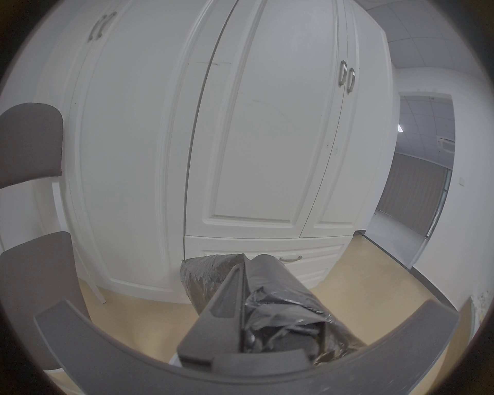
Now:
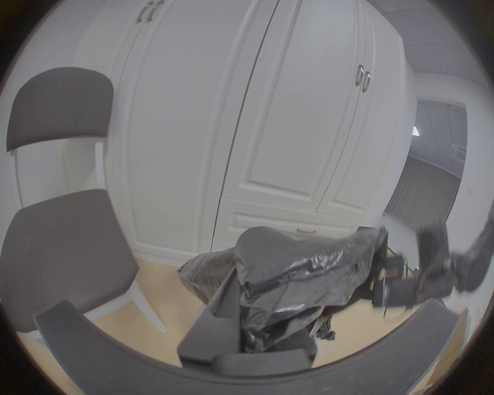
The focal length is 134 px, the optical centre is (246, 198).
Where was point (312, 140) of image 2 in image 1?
[289, 157]
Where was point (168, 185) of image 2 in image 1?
[125, 224]
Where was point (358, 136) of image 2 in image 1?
[345, 146]
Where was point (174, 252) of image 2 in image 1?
[147, 288]
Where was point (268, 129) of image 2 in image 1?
[230, 151]
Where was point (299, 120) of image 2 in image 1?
[270, 135]
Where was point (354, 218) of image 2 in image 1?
[345, 235]
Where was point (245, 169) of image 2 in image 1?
[207, 202]
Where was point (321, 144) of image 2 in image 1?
[301, 162]
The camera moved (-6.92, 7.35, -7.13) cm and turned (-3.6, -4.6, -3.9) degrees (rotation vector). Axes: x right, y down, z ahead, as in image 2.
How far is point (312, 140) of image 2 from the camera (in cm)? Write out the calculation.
In image 1: (289, 157)
Lens distortion: too large to triangulate
Estimated depth ≈ 39.6 cm
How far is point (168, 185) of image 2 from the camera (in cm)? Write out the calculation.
In image 1: (125, 224)
Lens distortion: too large to triangulate
Estimated depth ≈ 39.7 cm
